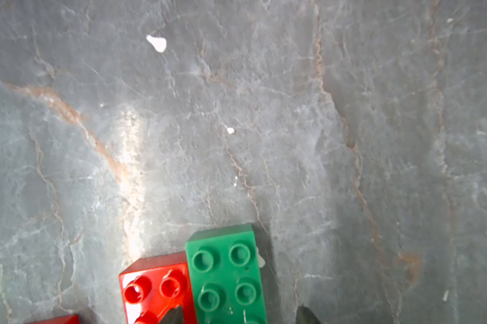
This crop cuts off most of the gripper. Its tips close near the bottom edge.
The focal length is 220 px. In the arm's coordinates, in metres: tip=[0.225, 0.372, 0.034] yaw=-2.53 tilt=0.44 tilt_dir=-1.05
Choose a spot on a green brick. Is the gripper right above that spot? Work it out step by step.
Green brick: pixel (220, 251)
Spot straight below the gripper: (241, 313)
Error right in the image ≈ -0.010 m
Error up in the image ≈ 0.026 m
Image right, in the arm's axes = (cos(yaw), sin(yaw)) = (cos(-2.53), sin(-2.53)) = (-0.819, -0.574)
Image up, in the arm's axes = (-sin(yaw), cos(yaw)) = (0.574, -0.819)
Move = error right · image right + error up · image up = -0.010 · (-0.819, -0.574) + 0.026 · (0.574, -0.819) = (0.023, -0.016) m
Target = tip + move = (0.225, 0.372) + (0.023, -0.016) = (0.248, 0.356) m
Length of the move = √(0.023² + (-0.016)²) = 0.028 m
Lined up (within 0.02 m)? 0.028 ≥ 0.02, so no
